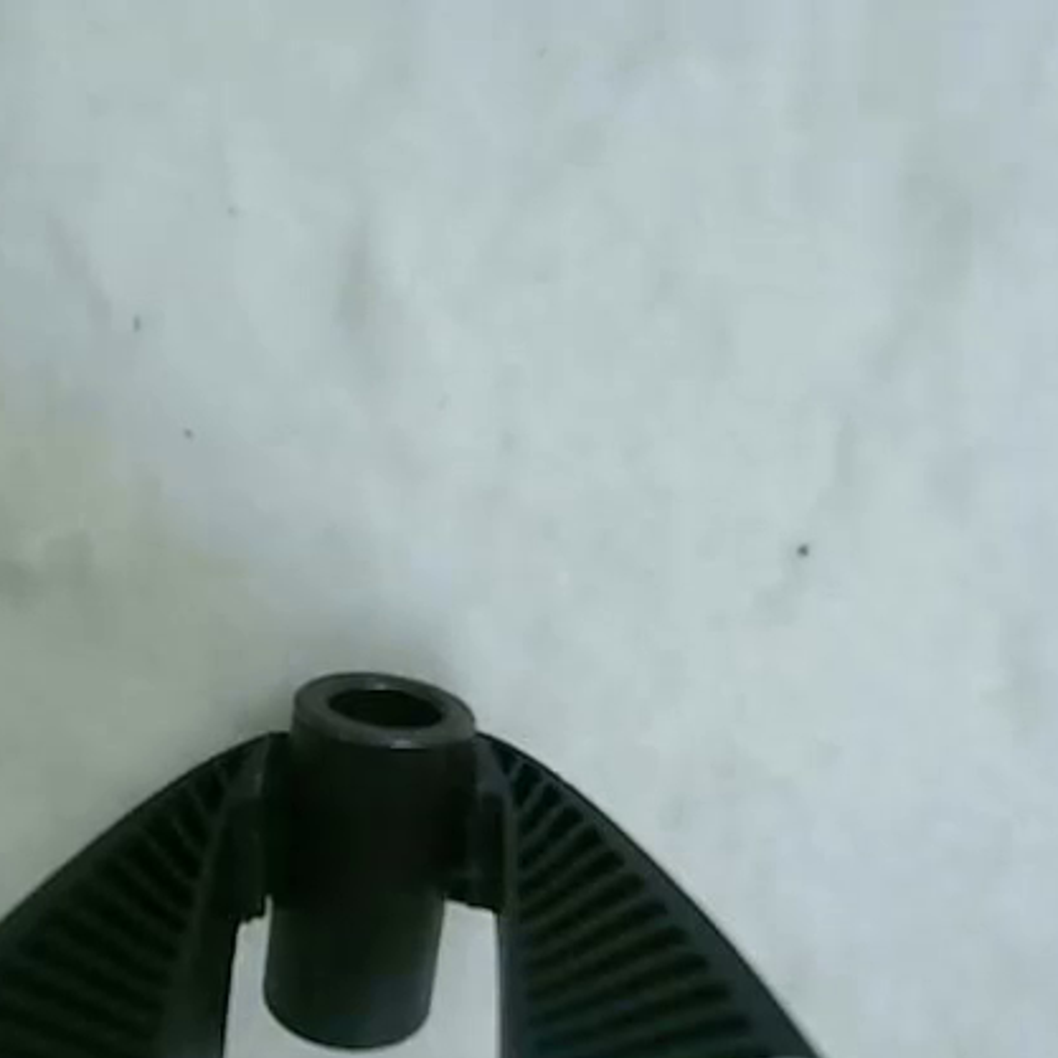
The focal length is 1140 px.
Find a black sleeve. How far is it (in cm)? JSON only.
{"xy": [359, 876], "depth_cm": 11.4}
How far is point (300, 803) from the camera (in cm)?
11.5
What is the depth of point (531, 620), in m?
0.125
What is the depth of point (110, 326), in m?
0.116
